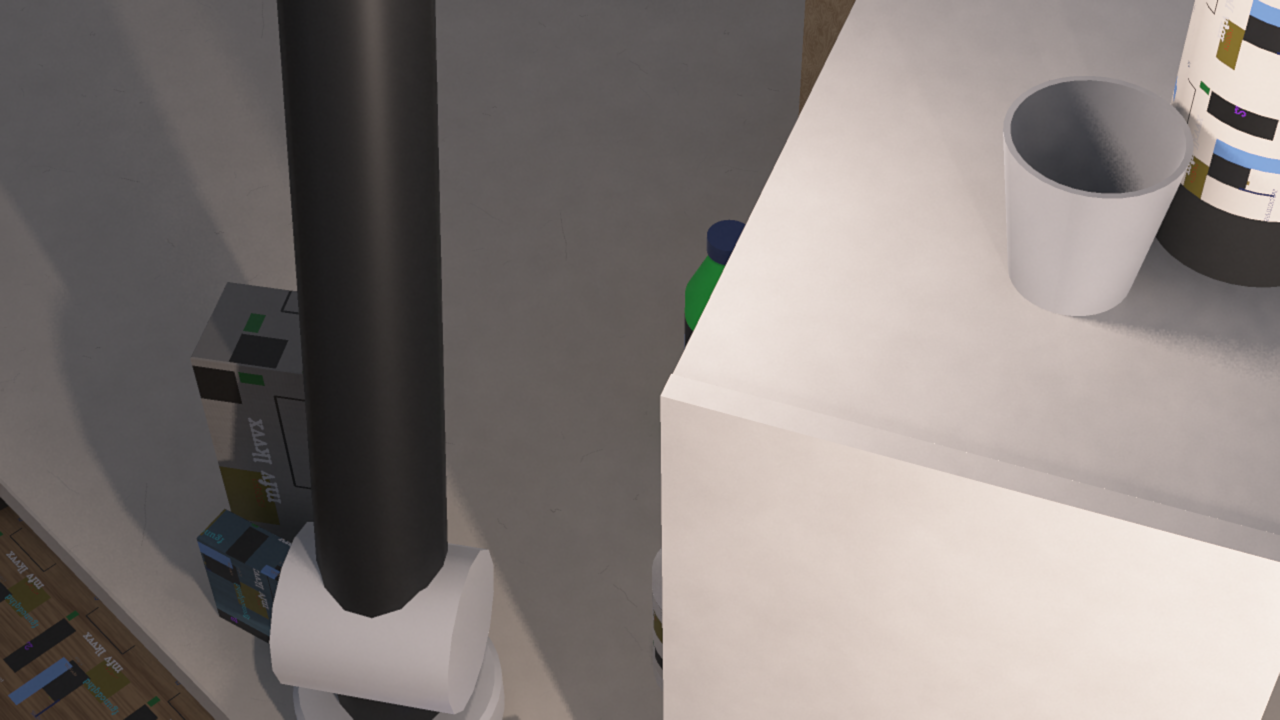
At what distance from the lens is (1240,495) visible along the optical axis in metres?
0.794

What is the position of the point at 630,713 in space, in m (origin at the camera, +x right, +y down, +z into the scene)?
(-0.006, 0.225, 1.247)

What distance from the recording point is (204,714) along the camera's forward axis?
7.697 feet

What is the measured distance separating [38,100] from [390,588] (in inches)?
29.69

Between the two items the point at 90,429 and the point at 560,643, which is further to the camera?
the point at 90,429

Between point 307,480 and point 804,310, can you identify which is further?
point 307,480

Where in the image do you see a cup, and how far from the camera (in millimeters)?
(1095, 153), 870 millimeters

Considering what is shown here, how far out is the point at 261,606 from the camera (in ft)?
4.114

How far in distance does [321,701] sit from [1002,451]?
560mm

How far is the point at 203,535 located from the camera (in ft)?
4.069

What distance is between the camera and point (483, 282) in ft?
4.968

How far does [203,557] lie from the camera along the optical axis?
125.3cm

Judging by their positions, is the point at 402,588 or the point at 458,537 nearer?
the point at 402,588

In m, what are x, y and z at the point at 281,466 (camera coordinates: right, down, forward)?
(-0.227, 0.067, 1.241)

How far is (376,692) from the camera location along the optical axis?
114.9 cm

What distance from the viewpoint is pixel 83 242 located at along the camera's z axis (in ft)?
5.089

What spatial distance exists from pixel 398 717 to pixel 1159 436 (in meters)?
0.553

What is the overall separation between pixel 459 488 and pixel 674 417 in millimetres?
556
